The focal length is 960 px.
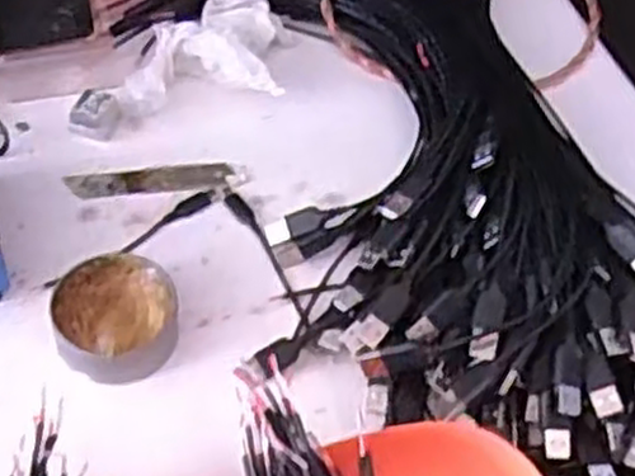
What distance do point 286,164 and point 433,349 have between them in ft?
0.581

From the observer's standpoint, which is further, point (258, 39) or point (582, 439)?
point (258, 39)

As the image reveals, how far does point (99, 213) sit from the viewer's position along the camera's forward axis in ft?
1.803

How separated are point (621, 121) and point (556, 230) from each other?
16.7 cm

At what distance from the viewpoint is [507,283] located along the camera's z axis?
48.1cm

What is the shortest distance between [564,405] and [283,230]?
178mm

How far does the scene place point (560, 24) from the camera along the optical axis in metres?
0.673

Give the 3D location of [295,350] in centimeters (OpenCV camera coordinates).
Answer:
(-1.2, 5.8, 49.5)

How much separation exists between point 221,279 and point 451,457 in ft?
0.524

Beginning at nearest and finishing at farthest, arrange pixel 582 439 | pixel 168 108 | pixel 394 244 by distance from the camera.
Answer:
pixel 582 439 < pixel 394 244 < pixel 168 108

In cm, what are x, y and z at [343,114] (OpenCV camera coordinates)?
(1.6, -7.9, 61.1)

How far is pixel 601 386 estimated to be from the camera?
463 mm

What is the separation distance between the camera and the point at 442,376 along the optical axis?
18.24 inches

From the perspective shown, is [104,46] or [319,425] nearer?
[319,425]

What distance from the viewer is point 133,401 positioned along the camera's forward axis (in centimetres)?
47.9

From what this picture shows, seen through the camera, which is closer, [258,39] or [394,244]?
[394,244]

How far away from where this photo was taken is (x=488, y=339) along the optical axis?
0.466 metres

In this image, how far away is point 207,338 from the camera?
1.660 ft

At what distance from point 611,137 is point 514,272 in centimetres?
18.3

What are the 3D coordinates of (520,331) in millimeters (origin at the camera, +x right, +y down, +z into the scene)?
(97, 45, 470)

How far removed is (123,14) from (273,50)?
108mm

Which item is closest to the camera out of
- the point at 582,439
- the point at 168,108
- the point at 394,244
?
the point at 582,439

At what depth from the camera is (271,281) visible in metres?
0.531
